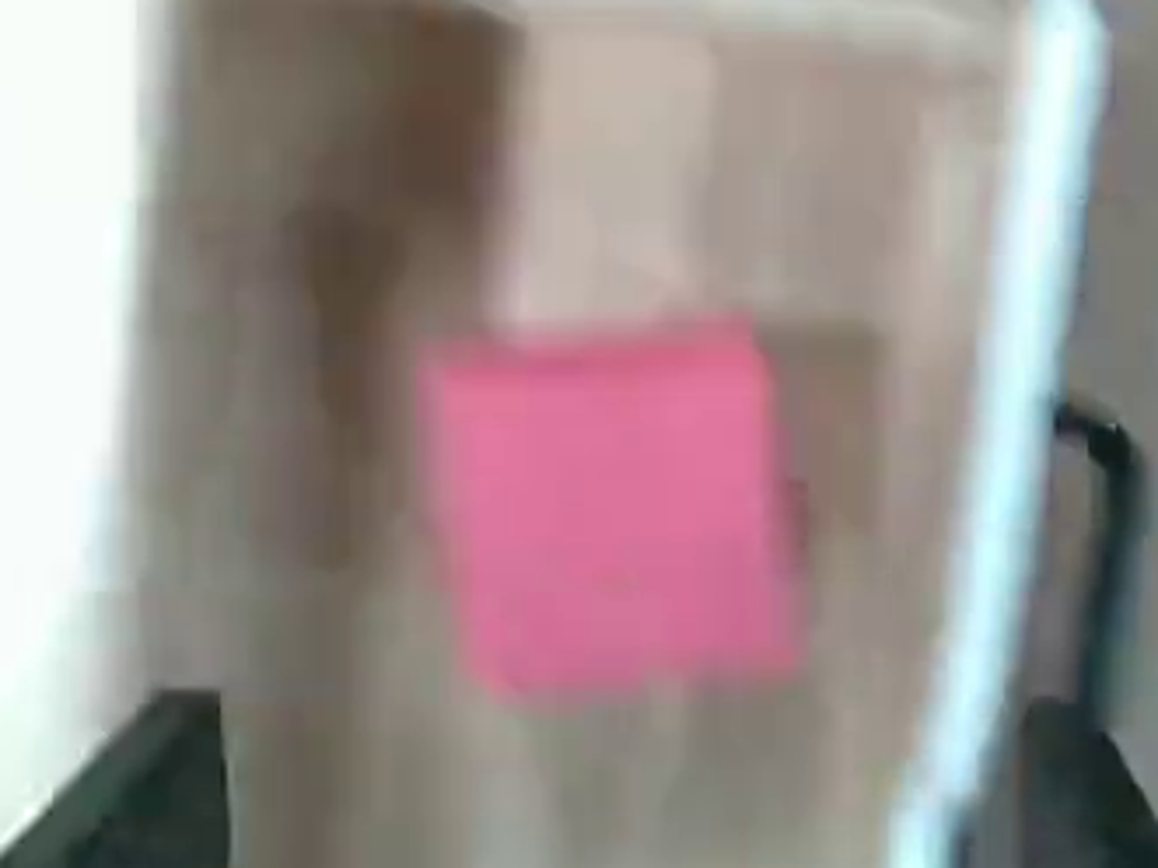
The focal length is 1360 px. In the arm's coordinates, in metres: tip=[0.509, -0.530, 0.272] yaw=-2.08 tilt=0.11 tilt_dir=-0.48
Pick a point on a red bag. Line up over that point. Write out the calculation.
Red bag: pixel (620, 502)
Spot straight below the gripper: (670, 524)
Offset right in the image ≈ -0.010 m
Offset up in the image ≈ 0.005 m
Image right, in the arm's axes = (cos(yaw), sin(yaw)) = (cos(-2.08), sin(-2.08)) = (-0.487, -0.873)
Image up, in the arm's axes = (-sin(yaw), cos(yaw)) = (0.873, -0.487)
Move = offset right × image right + offset up × image up = -0.010 × (-0.487, -0.873) + 0.005 × (0.873, -0.487) = (0.009, 0.006) m
Target = tip + move = (0.509, -0.530) + (0.009, 0.006) = (0.518, -0.524) m
Distance to move = √(0.009² + 0.006²) = 0.011 m
Lined up before the move (within 0.02 m)? 0.011 < 0.02, so yes
